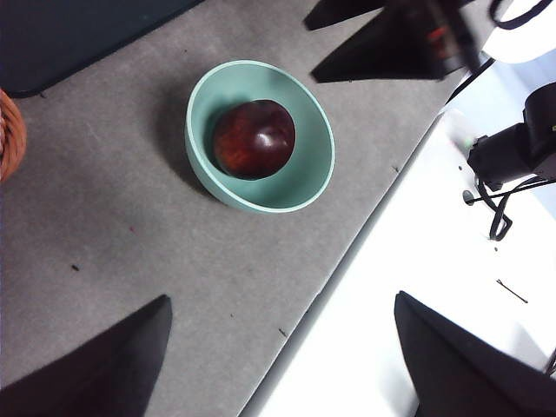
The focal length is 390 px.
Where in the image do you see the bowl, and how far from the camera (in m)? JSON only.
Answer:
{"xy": [261, 195], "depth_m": 0.327}

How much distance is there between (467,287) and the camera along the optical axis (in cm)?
43.1

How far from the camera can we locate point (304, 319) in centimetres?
33.1

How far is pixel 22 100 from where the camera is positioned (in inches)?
10.52

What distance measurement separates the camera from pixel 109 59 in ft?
1.00

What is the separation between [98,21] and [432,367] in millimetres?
328

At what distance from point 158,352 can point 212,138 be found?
227 millimetres

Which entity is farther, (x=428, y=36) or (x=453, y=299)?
(x=453, y=299)

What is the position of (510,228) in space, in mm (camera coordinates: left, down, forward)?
(-283, 24, 498)

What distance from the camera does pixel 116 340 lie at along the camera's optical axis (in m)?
0.09

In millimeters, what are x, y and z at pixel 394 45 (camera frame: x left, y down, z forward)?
(-65, -97, 234)

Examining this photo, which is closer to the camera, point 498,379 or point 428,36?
point 498,379

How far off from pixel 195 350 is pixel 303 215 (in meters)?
0.14

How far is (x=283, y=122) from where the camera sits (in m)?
0.29

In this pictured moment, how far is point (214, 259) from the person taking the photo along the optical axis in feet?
1.00

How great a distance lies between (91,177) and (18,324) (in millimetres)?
102

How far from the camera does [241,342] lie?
0.978ft

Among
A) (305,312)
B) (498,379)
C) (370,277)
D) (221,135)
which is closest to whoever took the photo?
(498,379)
